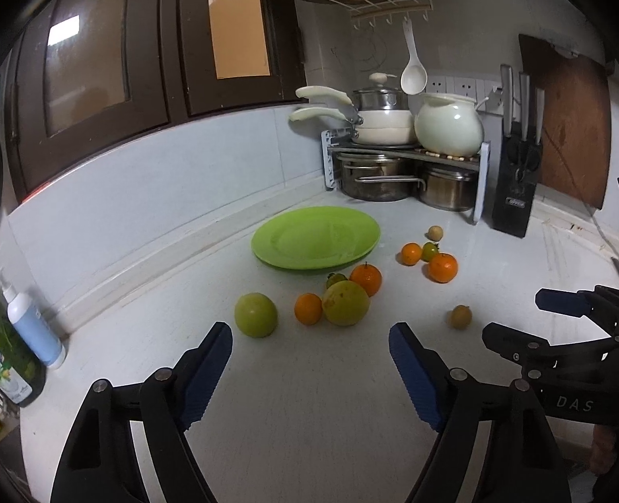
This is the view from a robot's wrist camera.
Could you check which is nearer to the camera, the spot at pixel (125, 361) or the spot at pixel (215, 155)? Reply in plain English. Answer: Of the spot at pixel (125, 361) and the spot at pixel (215, 155), nearest the camera position is the spot at pixel (125, 361).
From the camera's point of view, which is nearer: the spot at pixel (455, 304) or the spot at pixel (166, 101)? Reply in plain English. Answer: When the spot at pixel (455, 304) and the spot at pixel (166, 101) are compared by distance to the camera, the closer is the spot at pixel (455, 304).
What is the distance between the spot at pixel (166, 101) and the spot at pixel (215, 155), measured point to point? Report lengths in inches. Reply in plain English. Answer: The distance of the spot at pixel (166, 101) from the spot at pixel (215, 155) is about 6.8 in.
Would you say the spot at pixel (374, 78) is behind the spot at pixel (446, 154), depth-wise, from the camera's view? Answer yes or no. Answer: Yes.
What depth does the camera see the spot at pixel (257, 86) at? Report lengths in inches. Reply in plain English. Answer: From the lens, the spot at pixel (257, 86) is about 19.7 in away.
